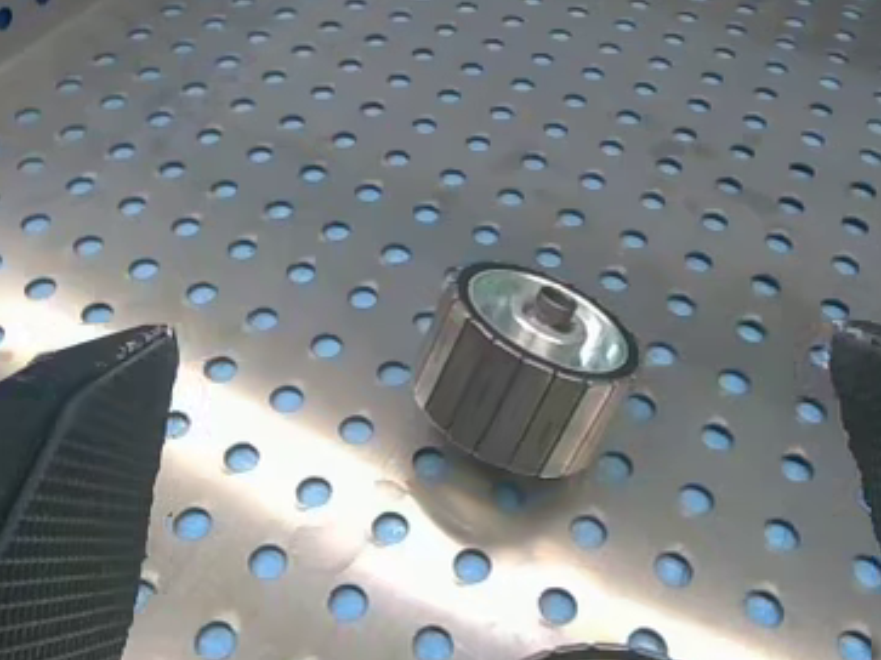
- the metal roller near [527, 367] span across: 1.4 inches
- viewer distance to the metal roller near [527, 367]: 6.4 inches
